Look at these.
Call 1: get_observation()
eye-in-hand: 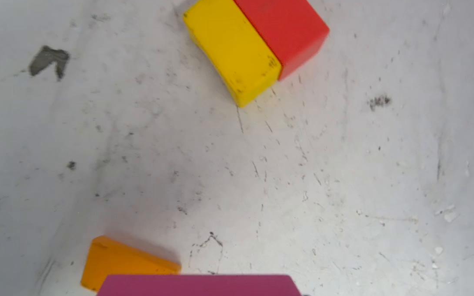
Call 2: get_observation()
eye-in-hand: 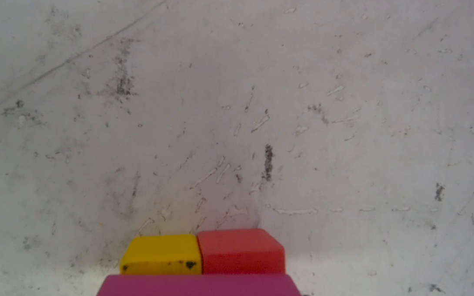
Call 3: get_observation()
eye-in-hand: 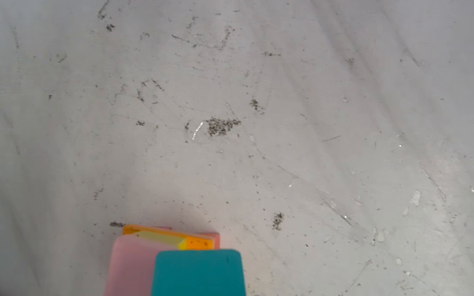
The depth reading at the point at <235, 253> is 3.8 inches.
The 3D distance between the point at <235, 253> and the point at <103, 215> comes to 7.4 inches.
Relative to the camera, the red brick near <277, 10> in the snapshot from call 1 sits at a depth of 6.5 inches.
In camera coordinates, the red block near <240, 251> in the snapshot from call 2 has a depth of 4.1 inches.
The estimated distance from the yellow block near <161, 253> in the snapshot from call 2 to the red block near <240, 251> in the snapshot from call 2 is 1.1 inches.
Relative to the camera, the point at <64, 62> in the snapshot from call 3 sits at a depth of 10.5 inches.
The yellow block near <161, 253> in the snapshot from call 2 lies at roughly 4.2 inches from the camera.
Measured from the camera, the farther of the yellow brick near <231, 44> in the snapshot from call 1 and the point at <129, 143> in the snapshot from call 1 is the point at <129, 143> in the snapshot from call 1.
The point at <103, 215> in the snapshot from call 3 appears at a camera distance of 9.5 inches.
